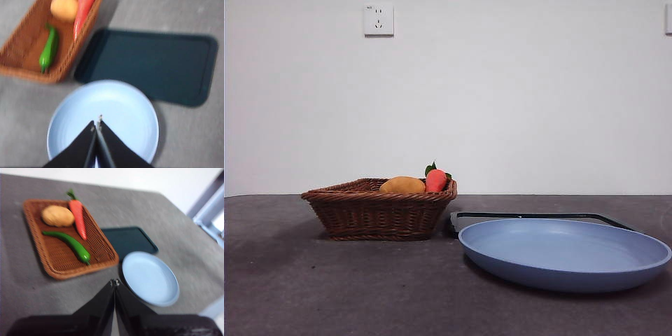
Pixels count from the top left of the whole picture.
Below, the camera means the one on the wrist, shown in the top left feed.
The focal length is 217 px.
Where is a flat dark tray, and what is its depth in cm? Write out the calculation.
Location: (151, 65)
Opposite edges: (85, 48), (213, 74)
Span in the image = sqrt((213 - 85)^2 + (74 - 48)^2) = 131 px
Real span: about 27.1 cm
Depth = focal length * real span / span in the image = 217 * 27.1 / 131 = 44.9 cm
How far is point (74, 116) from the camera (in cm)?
43.4
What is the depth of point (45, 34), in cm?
58.1
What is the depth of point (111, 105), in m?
0.424
